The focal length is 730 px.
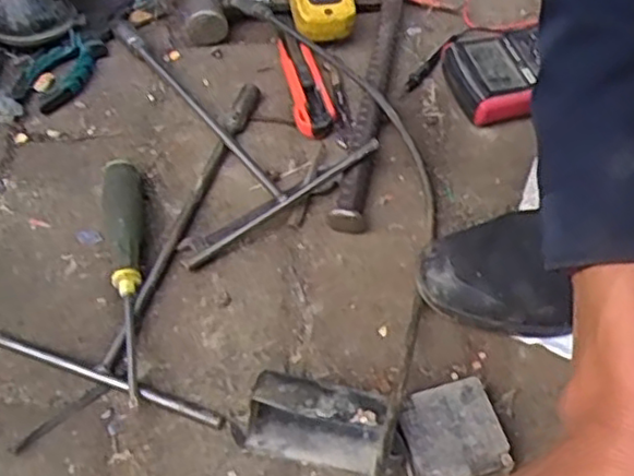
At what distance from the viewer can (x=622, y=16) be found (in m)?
0.28

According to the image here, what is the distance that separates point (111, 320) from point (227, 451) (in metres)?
0.14

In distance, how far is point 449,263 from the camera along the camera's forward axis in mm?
522

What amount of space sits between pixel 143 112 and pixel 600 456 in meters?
0.54

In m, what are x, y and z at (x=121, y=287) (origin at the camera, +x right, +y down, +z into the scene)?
(-0.146, 0.037, 0.541)

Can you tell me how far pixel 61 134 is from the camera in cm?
67.2

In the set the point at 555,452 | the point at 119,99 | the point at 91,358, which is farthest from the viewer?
the point at 119,99

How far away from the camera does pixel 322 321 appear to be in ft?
1.78

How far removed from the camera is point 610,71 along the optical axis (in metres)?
0.29

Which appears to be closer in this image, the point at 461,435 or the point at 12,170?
the point at 461,435

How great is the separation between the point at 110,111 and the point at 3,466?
34.0 cm

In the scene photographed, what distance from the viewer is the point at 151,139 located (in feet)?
2.17

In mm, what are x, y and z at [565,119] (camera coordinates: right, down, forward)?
(103, -49, 300)

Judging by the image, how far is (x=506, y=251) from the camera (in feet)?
1.71

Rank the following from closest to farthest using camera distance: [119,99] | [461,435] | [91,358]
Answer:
[461,435]
[91,358]
[119,99]

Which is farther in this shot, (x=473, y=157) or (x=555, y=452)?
(x=473, y=157)

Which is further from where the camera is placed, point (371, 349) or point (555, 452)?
point (371, 349)

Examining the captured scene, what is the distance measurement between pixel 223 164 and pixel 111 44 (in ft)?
0.72

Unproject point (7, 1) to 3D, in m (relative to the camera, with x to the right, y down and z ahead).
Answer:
(-0.307, -0.234, 0.715)

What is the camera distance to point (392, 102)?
2.225 ft

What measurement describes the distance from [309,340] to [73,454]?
0.586 feet

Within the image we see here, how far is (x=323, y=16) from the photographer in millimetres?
680

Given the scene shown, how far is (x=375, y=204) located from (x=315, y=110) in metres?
0.11
